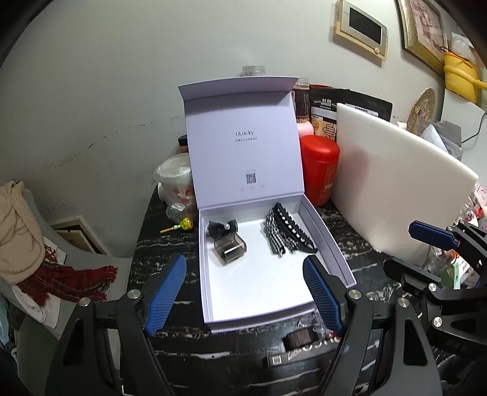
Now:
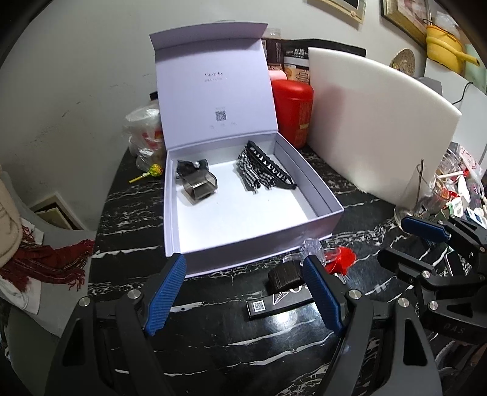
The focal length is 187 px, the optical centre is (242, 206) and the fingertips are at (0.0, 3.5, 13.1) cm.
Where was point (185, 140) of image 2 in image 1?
[216, 201]
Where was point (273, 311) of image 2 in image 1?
[287, 363]
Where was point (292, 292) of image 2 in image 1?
[304, 350]
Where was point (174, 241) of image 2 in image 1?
[208, 303]
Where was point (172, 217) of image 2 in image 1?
[206, 281]
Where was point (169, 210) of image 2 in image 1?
[203, 276]
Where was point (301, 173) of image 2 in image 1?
[322, 239]
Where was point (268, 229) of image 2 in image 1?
[291, 301]
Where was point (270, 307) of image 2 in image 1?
[285, 361]
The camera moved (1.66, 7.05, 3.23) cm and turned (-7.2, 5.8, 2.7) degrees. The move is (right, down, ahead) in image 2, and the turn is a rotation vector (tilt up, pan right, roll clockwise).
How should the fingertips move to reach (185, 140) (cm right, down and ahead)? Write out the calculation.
In image 1: (216, 201)
Lens distortion: too large to triangulate
Estimated depth ~ 32.1 cm
Right of the camera ~ -10.6 cm
Down from the camera ~ -12.1 cm
Offset = (right, down, depth) - fingertips = (-10.6, -12.1, 32.1) - (0.0, 3.5, 13.1) = (-10.6, -15.6, 19.0) cm
Would the fingertips close on that exact spot? no
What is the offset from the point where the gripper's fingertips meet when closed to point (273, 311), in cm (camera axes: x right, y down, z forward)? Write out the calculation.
In image 1: (287, 363)
Lens distortion: too large to triangulate
Estimated depth ~ 17.3 cm
Right of the camera ~ 3.2 cm
Down from the camera ~ 11.1 cm
Offset = (right, down, depth) - fingertips = (3.2, 11.1, 17.3) - (0.0, 3.5, 13.1) = (3.2, 7.6, 4.2) cm
Would the fingertips close on that exact spot? no
